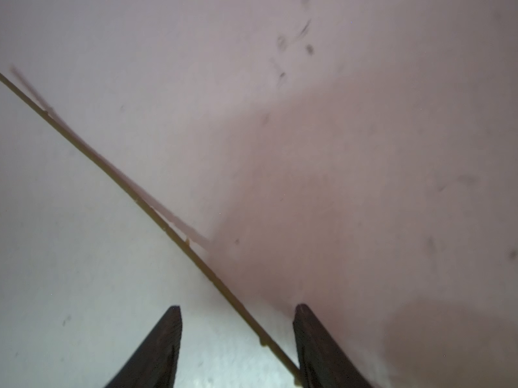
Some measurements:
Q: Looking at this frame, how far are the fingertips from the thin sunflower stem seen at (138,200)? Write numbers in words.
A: Ninety millimetres.
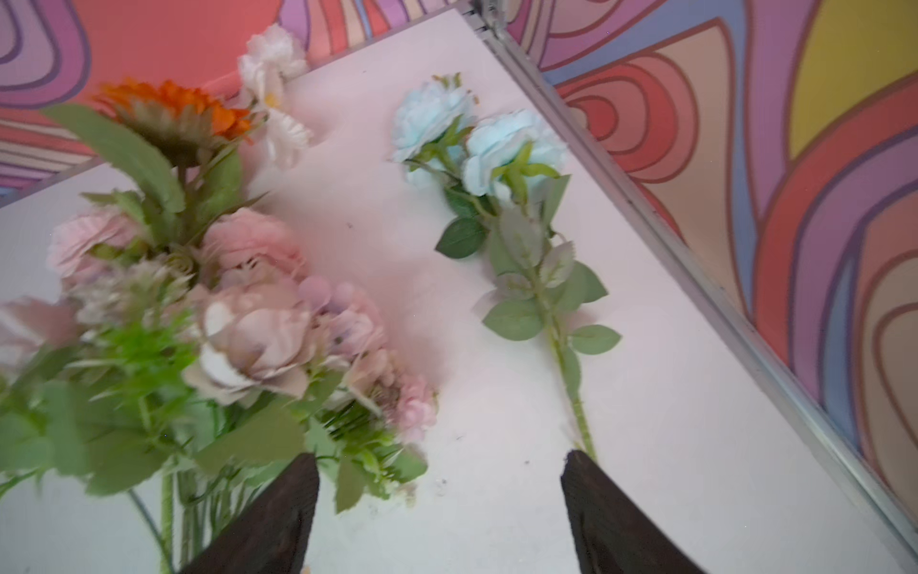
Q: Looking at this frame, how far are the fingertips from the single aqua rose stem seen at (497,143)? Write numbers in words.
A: Two hundred eight millimetres.
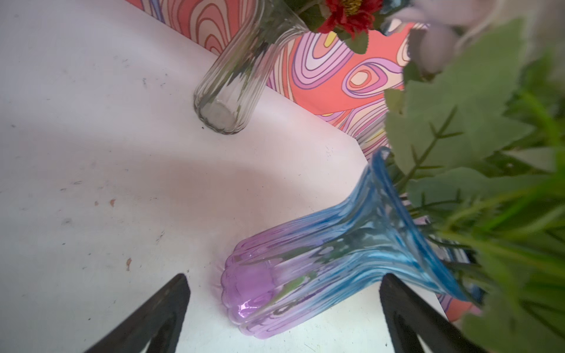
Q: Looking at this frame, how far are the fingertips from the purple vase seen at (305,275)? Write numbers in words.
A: Eighty-two millimetres.
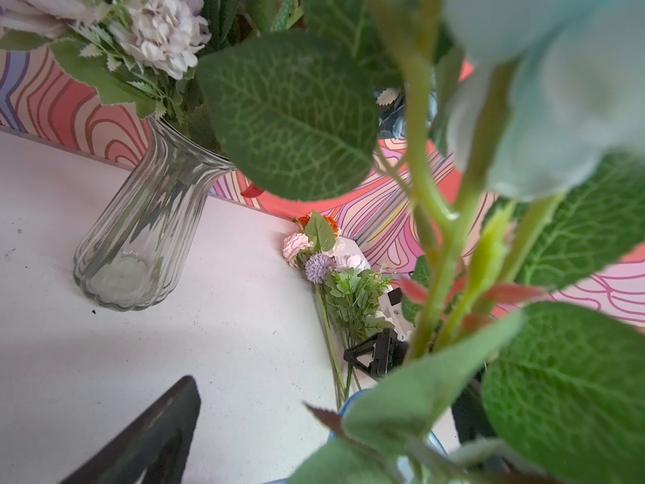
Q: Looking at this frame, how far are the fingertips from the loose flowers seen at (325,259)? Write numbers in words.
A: Four hundred forty-six millimetres.
